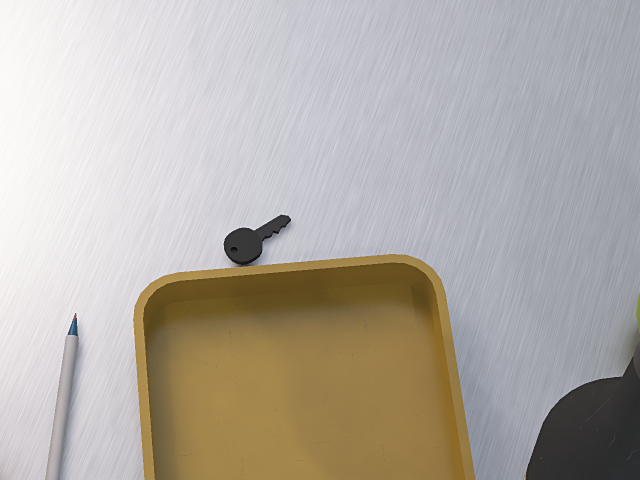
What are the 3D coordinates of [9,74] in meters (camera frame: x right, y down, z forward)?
(-0.179, -0.095, 1.065)

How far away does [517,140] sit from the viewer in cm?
105.3

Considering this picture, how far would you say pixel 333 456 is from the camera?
95.5 centimetres

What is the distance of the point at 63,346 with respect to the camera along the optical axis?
3.229ft

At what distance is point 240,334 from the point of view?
0.987m

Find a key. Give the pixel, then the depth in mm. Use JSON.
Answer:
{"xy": [251, 240], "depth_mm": 1014}

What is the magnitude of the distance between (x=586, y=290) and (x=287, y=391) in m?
0.175

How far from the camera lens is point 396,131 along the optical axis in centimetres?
105.4

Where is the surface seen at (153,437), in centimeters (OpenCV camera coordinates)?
(-8.6, 10.2, 95.7)

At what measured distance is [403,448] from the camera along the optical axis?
37.73 inches

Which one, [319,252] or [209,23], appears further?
[209,23]

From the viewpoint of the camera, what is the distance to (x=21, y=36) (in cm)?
107.8

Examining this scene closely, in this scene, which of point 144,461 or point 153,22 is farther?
point 153,22

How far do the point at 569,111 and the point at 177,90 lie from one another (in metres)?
0.226

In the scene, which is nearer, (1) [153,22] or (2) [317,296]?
(2) [317,296]

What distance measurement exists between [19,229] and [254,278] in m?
0.138

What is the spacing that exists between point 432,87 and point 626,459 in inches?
15.63

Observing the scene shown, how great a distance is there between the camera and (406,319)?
0.994 meters
